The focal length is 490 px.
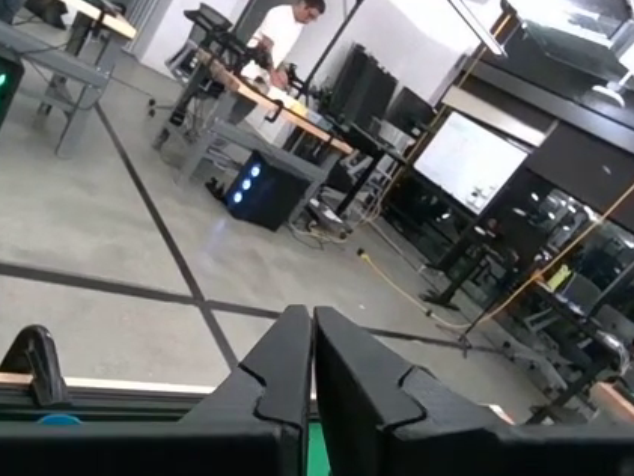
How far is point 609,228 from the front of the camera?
14.244ft

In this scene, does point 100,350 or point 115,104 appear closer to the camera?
point 100,350

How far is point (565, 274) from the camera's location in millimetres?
3909

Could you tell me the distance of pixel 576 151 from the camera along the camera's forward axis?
15.697 ft

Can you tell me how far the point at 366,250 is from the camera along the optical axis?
4.667 meters

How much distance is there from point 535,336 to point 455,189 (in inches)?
64.03

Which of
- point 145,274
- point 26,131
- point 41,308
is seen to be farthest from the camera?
point 26,131

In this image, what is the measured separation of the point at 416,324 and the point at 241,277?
5.514ft

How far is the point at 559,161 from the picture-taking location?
4835 mm

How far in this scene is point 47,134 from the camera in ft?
8.612

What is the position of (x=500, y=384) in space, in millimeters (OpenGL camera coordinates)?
(1360, -1101, -3791)

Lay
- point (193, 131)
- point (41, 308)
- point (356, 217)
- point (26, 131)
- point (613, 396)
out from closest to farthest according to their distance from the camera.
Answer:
point (41, 308)
point (613, 396)
point (26, 131)
point (193, 131)
point (356, 217)

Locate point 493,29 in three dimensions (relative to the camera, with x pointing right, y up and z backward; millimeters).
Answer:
(1756, 2104, -5125)

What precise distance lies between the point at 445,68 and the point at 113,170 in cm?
379.8

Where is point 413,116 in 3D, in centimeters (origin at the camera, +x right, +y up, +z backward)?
(72.4, 92.8, -384.2)

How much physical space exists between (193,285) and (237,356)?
1.458ft

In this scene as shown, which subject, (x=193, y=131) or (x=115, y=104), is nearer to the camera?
(x=193, y=131)

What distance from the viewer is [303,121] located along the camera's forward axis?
3.272 metres

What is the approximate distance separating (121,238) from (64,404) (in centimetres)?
201.5

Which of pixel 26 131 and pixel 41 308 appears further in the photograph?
pixel 26 131

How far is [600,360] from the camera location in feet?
11.972

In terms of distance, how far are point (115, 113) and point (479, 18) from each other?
11.432 feet

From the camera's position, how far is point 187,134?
136.52 inches
